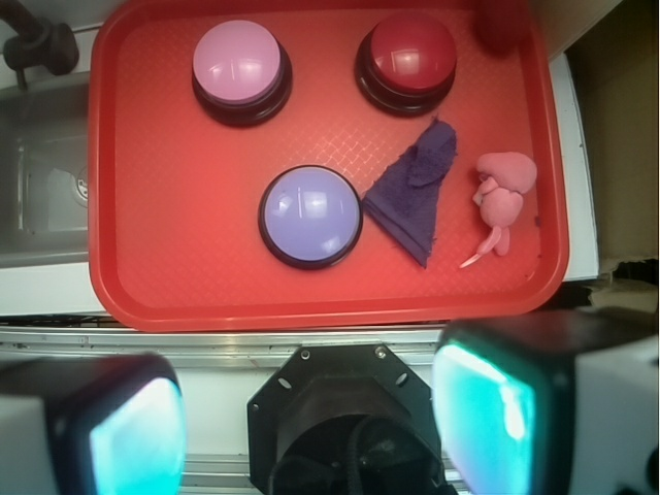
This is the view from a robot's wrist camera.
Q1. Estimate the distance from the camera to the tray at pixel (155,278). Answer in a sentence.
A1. It's roughly 29.2 centimetres from the lens.

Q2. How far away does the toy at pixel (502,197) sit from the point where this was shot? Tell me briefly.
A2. Roughly 27.0 centimetres.

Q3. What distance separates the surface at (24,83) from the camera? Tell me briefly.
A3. Approximately 30.0 centimetres.

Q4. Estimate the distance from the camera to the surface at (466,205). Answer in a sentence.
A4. I'd say 29.7 centimetres.

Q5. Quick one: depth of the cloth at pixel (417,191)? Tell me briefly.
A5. About 28.9 centimetres.

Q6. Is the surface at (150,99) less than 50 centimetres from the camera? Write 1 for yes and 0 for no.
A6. 1

